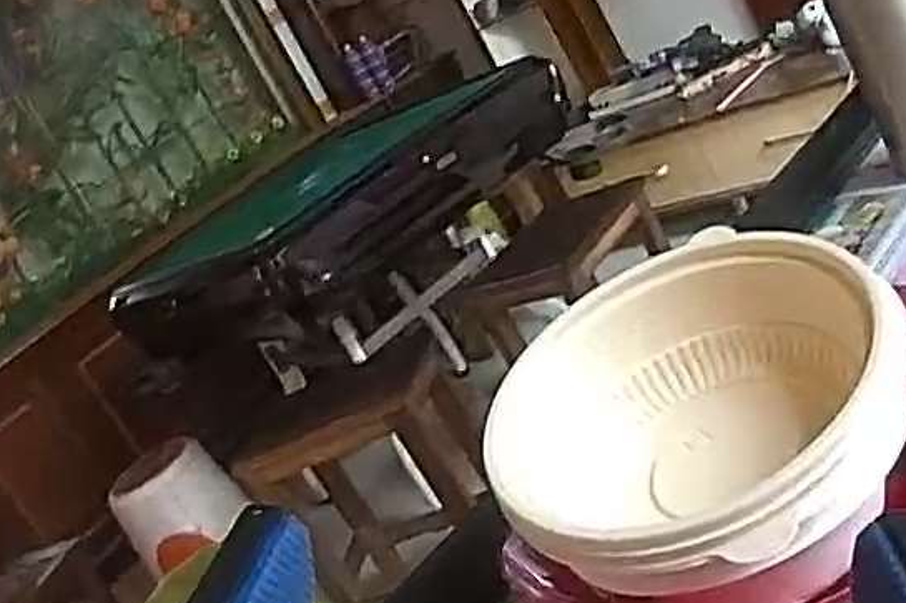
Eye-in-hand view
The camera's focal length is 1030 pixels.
The cream plastic bowl at (x=713, y=406) is roughly 13.8 centimeters across.
The distance from the camera to the cream plastic bowl at (x=713, y=406) is 38.1 centimeters.
